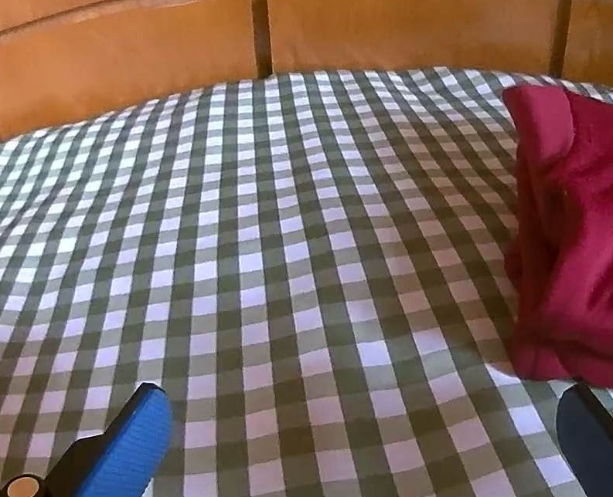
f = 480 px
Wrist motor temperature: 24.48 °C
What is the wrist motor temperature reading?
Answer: The wrist motor temperature is 24.48 °C.
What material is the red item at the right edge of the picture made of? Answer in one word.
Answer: Fabric
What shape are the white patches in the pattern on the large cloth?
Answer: The white patches are roughly square.
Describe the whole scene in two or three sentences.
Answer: A checked cloth in dark green and white covers a broad, mostly flat surface, with a brown panelled surface behind it. A folded or bunched piece of red fabric sits at the right side. Parts of the gripper, one of them blue, show in the bottom corners.
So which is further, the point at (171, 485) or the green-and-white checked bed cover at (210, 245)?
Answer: green-and-white checked bed cover at (210, 245)
